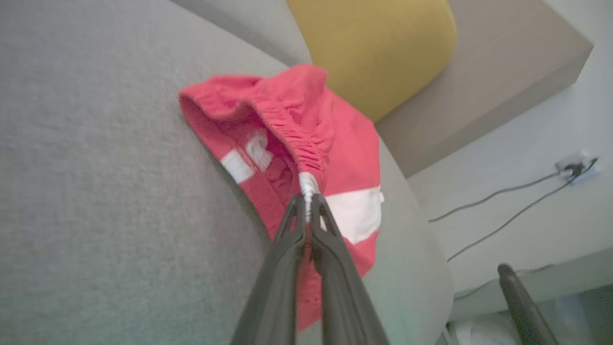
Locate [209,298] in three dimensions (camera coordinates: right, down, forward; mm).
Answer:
(-52, 62, 124)

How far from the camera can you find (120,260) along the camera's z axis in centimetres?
10.3

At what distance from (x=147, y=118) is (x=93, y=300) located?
107mm

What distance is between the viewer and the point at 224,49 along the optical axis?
262 mm

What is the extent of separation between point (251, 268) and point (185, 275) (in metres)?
0.042

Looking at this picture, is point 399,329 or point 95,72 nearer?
point 95,72

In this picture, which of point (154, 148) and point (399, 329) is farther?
point (399, 329)

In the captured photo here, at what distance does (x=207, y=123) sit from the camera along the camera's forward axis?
0.540 ft

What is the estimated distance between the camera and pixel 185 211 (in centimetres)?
13.6

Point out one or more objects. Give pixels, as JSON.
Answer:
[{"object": "power strip", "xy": [573, 166]}]

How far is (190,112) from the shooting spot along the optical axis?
0.165 meters

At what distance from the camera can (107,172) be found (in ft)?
0.378

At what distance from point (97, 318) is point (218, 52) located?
25.2 centimetres

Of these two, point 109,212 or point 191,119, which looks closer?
point 109,212

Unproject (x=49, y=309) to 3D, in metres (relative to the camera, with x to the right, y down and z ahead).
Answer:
(-0.095, 0.047, 0.080)

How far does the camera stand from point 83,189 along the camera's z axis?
0.343 ft

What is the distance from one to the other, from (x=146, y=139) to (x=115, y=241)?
2.51 inches

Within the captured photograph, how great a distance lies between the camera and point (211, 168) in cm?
16.4
